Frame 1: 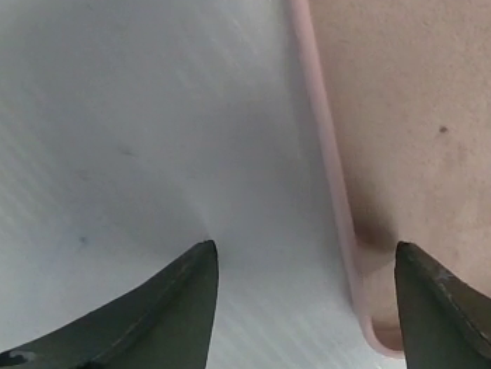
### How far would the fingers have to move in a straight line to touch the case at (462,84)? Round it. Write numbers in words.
Six centimetres.

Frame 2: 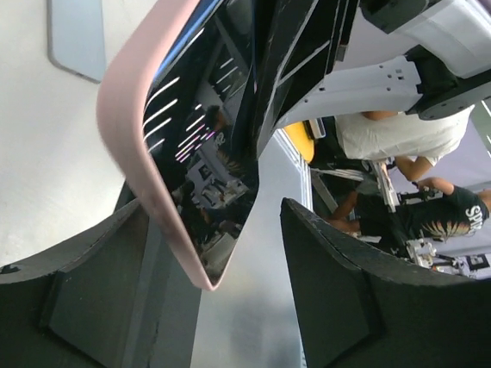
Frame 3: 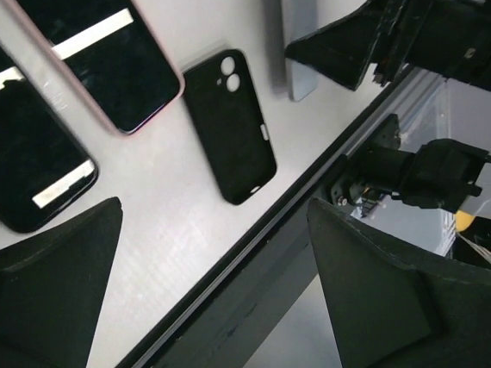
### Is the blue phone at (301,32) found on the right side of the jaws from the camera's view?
Yes.

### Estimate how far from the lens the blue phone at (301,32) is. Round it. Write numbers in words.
Thirty-four centimetres.

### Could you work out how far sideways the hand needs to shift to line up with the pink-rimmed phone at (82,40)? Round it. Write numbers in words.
Nine centimetres left.

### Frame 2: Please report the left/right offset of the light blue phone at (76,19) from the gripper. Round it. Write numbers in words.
Sixteen centimetres left.

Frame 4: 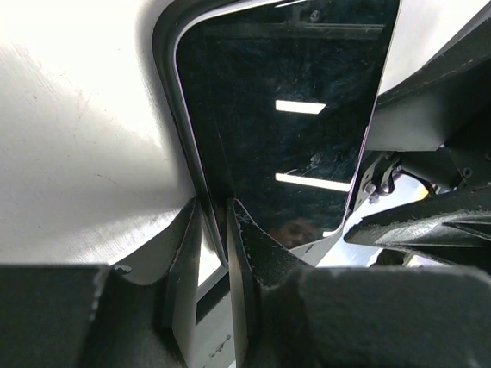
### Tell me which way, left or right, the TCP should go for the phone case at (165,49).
Left.

